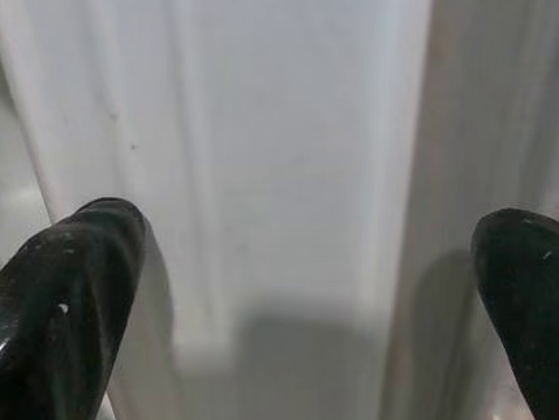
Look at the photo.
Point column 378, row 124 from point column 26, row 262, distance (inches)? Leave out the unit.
3.2
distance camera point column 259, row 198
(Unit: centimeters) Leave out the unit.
12.2
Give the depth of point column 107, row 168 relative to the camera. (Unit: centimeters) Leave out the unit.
11.6
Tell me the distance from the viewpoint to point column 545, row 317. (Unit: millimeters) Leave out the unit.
77
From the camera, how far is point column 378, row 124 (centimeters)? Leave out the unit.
12.2
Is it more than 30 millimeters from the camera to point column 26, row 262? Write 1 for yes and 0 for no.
1
